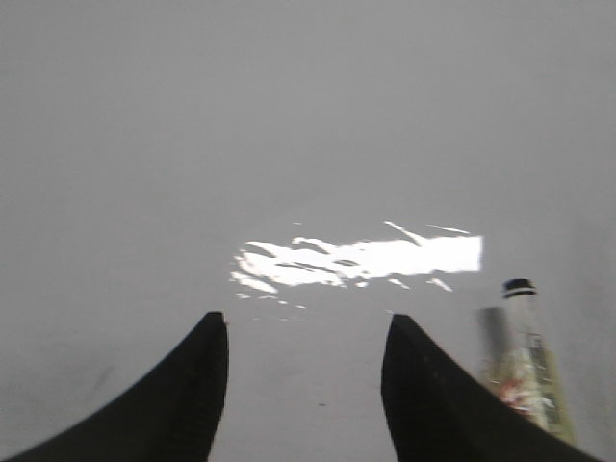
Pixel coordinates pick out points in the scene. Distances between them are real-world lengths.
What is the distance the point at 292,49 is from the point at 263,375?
0.719ft

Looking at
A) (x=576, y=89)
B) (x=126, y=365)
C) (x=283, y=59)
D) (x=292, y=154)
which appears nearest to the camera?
(x=126, y=365)

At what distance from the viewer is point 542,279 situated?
0.905ft

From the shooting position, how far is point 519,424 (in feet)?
0.23

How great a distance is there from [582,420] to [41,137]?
1.080 ft

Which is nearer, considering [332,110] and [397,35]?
[332,110]

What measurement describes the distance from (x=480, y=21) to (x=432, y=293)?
0.758 ft

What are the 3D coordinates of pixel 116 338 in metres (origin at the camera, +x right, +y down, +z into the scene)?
(-0.093, 0.061, 0.231)

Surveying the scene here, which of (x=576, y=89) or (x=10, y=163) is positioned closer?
(x=10, y=163)

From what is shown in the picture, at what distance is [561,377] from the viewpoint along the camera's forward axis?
25.1 centimetres

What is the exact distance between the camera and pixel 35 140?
275mm

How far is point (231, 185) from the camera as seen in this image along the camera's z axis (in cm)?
27.8

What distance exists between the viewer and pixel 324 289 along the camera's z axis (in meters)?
0.26

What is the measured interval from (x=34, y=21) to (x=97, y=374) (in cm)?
22.9

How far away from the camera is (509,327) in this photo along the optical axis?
10.22 inches

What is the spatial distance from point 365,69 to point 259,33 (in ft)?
0.26

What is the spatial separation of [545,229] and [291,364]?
17.5 cm

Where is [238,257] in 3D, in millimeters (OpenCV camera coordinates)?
(-38, 25, 258)

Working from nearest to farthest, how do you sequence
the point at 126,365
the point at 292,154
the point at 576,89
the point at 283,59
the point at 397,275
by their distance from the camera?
1. the point at 126,365
2. the point at 397,275
3. the point at 292,154
4. the point at 283,59
5. the point at 576,89

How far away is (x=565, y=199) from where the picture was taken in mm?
304

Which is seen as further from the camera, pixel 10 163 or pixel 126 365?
pixel 10 163

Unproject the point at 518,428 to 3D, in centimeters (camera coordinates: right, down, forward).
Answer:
(3.1, 3.2, 7.0)

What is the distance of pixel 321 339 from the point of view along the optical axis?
244 mm
